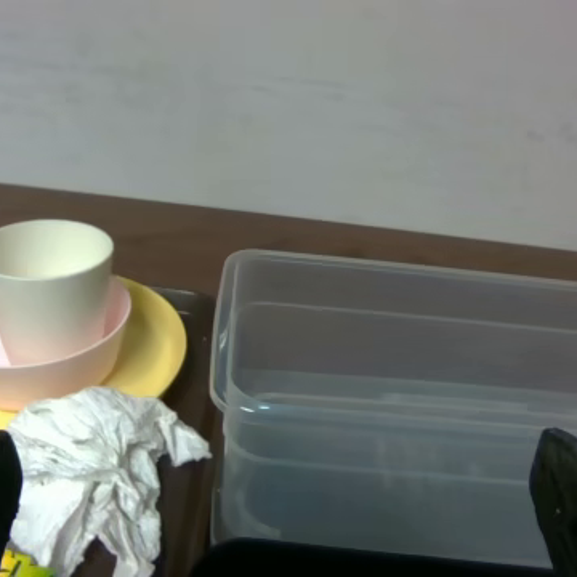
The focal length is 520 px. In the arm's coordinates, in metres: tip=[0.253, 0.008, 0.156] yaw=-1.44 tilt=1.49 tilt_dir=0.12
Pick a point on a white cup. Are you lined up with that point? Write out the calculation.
White cup: pixel (40, 258)
Spot straight below the gripper: below the image
Gap right in the image ≈ -0.135 m
Gap up in the image ≈ 0.223 m
Image right, in the arm's axes = (cos(yaw), sin(yaw)) = (cos(-1.44), sin(-1.44)) = (0.130, -0.991)
Image up, in the arm's axes = (-sin(yaw), cos(yaw)) = (0.991, 0.130)
Move = gap right × image right + gap up × image up = -0.135 × (0.130, -0.991) + 0.223 × (0.991, 0.130) = (0.203, 0.163) m
New position = tip + move = (0.253, 0.008) + (0.203, 0.163) = (0.456, 0.171) m
Distance to move = √(0.203² + 0.163²) = 0.260 m
Lined up (within 0.02 m)? 0.260 ≥ 0.02, so no
